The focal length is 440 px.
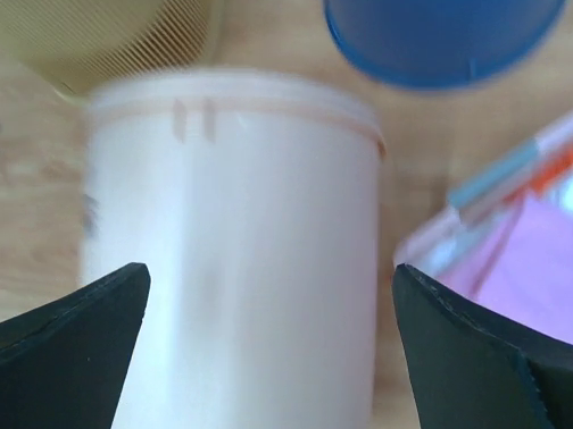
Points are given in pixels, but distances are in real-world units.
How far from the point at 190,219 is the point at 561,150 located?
29.6 centimetres

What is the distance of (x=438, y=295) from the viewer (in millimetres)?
112

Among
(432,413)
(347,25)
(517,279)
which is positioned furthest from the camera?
(347,25)

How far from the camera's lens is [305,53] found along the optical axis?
0.50m

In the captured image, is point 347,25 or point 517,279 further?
point 347,25

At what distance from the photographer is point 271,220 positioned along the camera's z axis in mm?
252

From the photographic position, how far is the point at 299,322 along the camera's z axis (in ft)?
0.84

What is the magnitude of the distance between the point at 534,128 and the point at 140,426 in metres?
0.41

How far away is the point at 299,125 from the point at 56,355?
0.20 meters

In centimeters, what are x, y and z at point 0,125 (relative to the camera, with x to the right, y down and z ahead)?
(-39.0, -12.2, 60.0)

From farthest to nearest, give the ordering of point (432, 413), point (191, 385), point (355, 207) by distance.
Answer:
point (355, 207)
point (191, 385)
point (432, 413)

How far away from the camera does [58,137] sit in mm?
568

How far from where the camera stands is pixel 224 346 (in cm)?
24.2

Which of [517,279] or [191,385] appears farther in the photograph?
[517,279]

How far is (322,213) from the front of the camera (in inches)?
10.43

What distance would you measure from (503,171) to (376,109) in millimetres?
162

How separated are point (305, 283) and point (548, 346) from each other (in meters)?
0.18

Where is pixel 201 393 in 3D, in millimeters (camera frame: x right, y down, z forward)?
(-46, 98, 239)

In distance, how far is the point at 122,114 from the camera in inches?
10.86

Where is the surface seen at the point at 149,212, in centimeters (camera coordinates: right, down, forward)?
(-8.1, -0.1, 26.1)

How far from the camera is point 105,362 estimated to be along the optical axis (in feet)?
0.38

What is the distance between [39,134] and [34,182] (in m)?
0.07

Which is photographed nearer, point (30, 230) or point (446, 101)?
point (446, 101)
